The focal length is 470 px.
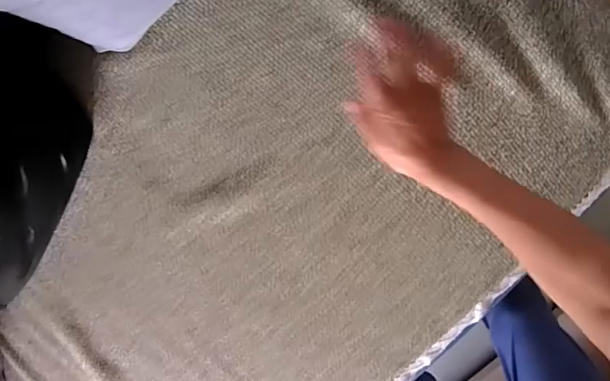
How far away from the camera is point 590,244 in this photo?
309 millimetres

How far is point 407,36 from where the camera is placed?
0.488m

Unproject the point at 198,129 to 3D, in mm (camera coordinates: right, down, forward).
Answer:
(-132, -73, 561)

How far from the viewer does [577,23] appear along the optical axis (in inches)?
17.68

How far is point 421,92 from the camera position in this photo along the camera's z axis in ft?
1.467

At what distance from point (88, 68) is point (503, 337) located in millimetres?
678

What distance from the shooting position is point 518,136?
496mm

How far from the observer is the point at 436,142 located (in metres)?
0.429

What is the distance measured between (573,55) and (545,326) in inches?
13.69

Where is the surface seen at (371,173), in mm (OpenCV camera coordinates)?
(76, -20, 538)

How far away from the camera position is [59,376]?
0.720m

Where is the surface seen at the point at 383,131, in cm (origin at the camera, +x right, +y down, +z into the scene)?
(7.5, -5.7, 45.1)

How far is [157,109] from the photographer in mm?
563

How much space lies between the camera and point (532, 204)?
1.199ft
